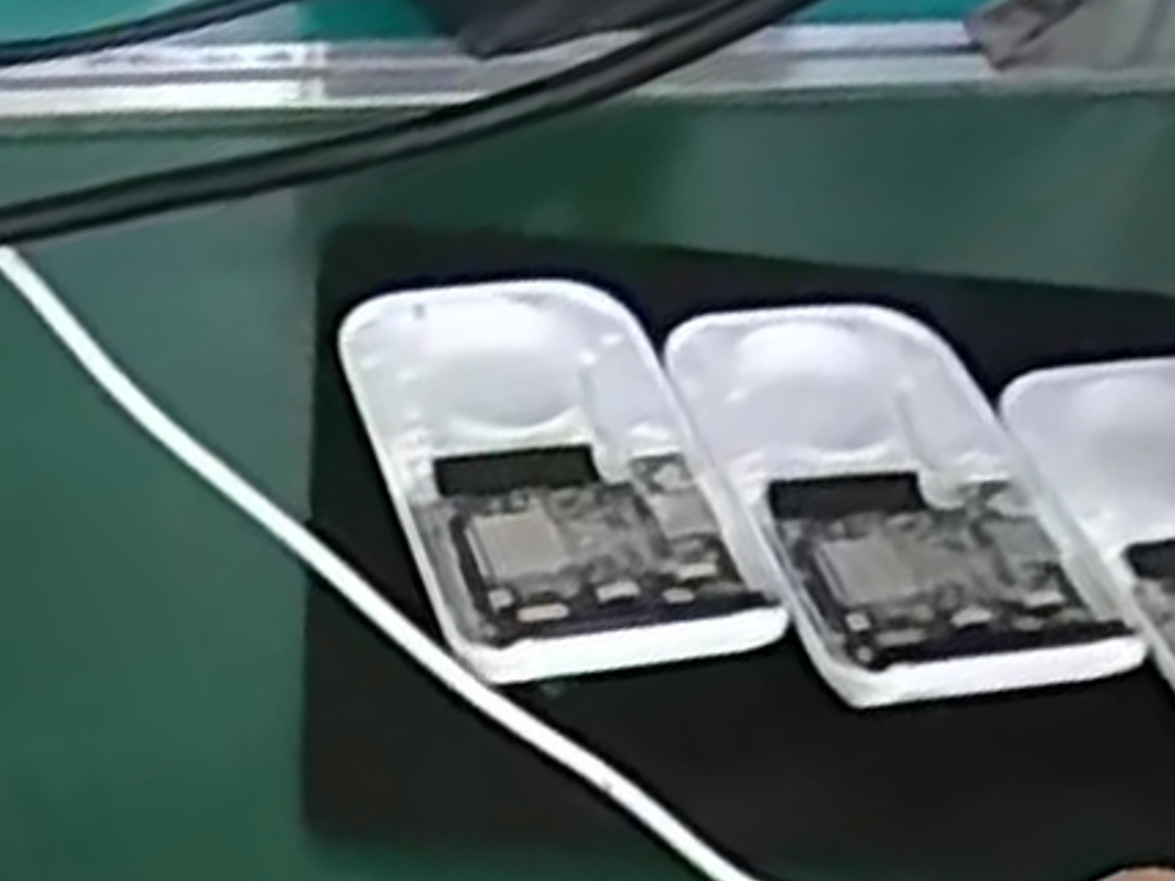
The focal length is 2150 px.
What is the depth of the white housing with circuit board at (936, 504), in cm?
62.9
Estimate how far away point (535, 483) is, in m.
0.611
